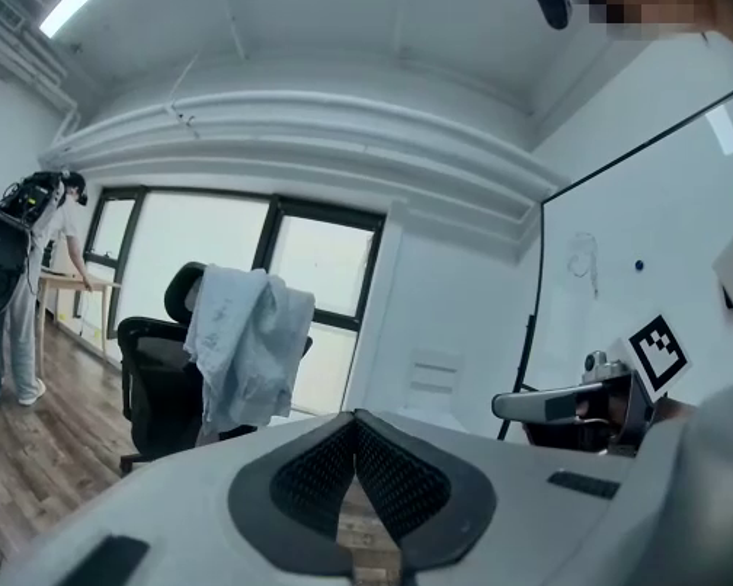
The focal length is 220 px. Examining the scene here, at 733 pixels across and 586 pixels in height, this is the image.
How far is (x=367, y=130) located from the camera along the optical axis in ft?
3.688

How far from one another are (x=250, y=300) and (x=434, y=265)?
1304 mm

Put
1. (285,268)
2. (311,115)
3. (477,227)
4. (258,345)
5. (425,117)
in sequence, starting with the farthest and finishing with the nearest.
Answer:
(285,268) > (477,227) > (311,115) > (425,117) > (258,345)

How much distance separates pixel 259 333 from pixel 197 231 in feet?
6.527

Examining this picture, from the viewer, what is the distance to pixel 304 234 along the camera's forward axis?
1705 mm

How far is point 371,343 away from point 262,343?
105.3 centimetres

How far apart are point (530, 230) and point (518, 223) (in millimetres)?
149

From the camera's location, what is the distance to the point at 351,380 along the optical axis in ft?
4.351

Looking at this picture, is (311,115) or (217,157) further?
(217,157)

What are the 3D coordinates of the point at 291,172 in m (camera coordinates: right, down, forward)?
(-0.526, -0.883, 1.428)

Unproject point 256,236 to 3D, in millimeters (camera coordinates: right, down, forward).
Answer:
(-909, -485, 1677)

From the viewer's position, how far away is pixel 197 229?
1.653m

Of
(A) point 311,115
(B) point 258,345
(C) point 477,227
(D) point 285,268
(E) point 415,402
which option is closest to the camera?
(B) point 258,345

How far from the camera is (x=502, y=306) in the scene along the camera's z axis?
4.790ft

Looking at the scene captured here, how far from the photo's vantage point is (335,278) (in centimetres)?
169.7

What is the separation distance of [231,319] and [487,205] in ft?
5.855

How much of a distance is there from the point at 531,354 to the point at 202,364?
1.147 metres

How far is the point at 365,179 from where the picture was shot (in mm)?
1457

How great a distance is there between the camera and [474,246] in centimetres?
148.2

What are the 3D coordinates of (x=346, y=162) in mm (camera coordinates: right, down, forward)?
(-127, -946, 1456)

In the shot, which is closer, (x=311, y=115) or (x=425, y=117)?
(x=425, y=117)

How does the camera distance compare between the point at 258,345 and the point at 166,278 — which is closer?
the point at 258,345

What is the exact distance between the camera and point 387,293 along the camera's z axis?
139.1 centimetres
